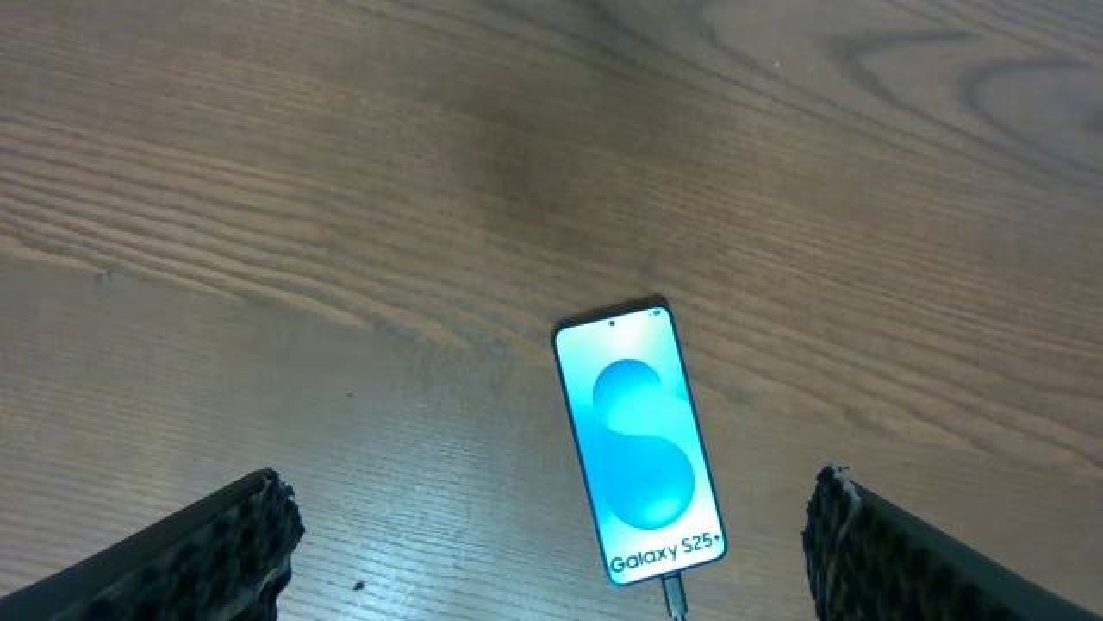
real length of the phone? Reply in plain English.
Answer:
Around 16.2 centimetres, longest side.
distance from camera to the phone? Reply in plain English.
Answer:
Approximately 33.5 centimetres.
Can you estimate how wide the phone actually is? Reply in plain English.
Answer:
Best guess: 7.4 centimetres.
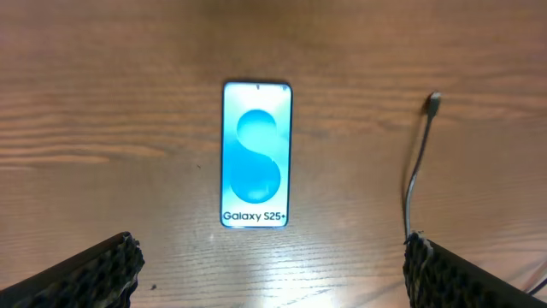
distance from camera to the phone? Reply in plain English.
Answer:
Approximately 29.5 centimetres.
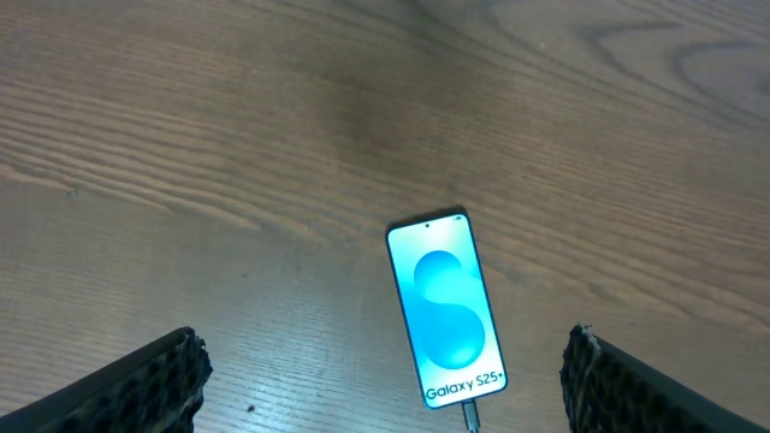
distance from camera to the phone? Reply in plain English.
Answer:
Approximately 33.5 centimetres.
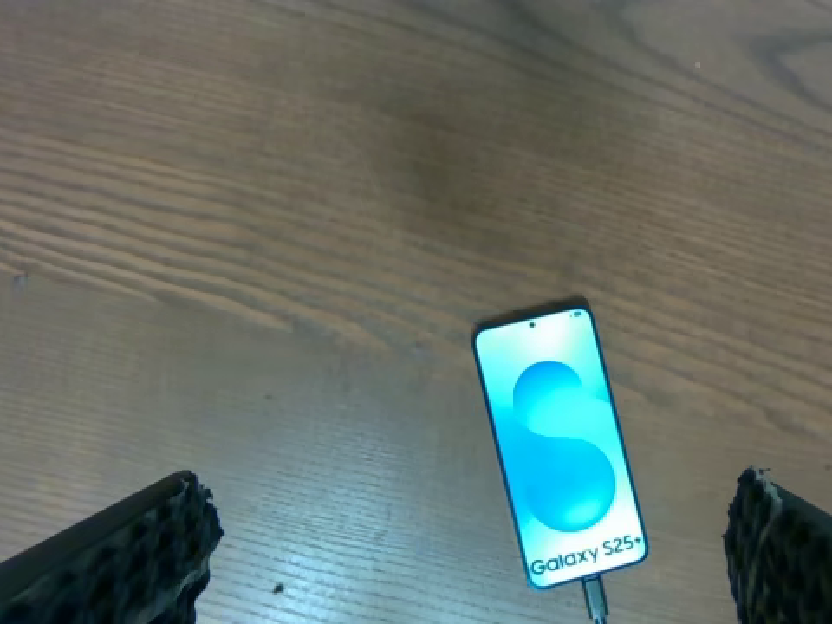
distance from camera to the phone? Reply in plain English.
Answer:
Approximately 33.5 centimetres.
